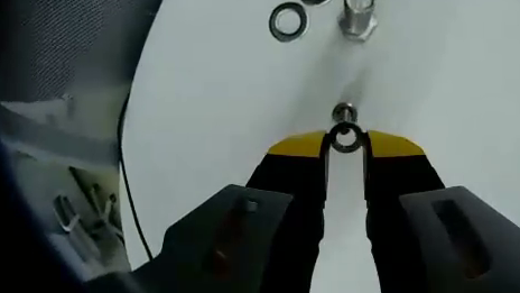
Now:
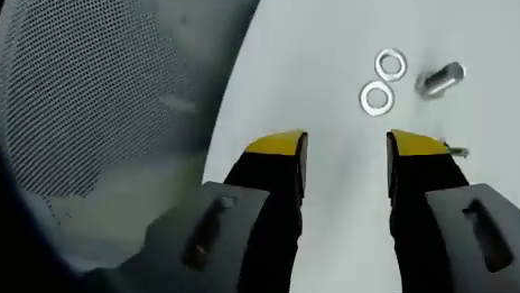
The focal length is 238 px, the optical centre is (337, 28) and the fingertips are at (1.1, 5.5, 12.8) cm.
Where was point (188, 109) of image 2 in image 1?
[126, 16]
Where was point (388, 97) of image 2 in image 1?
[302, 22]
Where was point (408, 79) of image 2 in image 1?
[331, 5]
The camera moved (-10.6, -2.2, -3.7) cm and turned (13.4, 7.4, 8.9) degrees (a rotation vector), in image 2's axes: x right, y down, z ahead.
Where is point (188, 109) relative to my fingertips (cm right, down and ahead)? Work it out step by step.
In image 1: (126, 16)
Lens distortion: too large to triangulate
Depth ≈ 21.6 cm
Right of the camera ≈ -16.5 cm
Down from the camera ≈ 9.0 cm
From the fingertips = (right, down, depth) − fingertips = (-16.5, 9.0, 21.6) − (1.1, 5.5, 12.8) = (-17.6, 3.5, 8.8) cm
Between the fingers? no
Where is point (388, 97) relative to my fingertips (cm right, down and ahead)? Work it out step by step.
In image 1: (302, 22)
Lens distortion: small
Corrected for the turn = (302, 22) rotated by (-13.4, -7.4, -8.9) degrees = (272, 87)
Shift in x = 272 − 388 = -116 px
Pixels from centre = 272 − 337 = -65 px
Depth = (focal length × move right − pixels from centre × move ahead) / shift = (238 × (-10.6) − (-65) × (-3.7)) / (-116) = (-2522.8 − 240.5) / (-116) = -2763.3 / (-116) = 23.8 cm
Right of the camera ≈ 5.4 cm
Down from the camera ≈ 7.3 cm
From the fingertips = (right, down, depth) − fingertips = (5.4, 7.3, 23.8) − (1.1, 5.5, 12.8) = (4.3, 1.8, 11.0) cm
Between the fingers? no
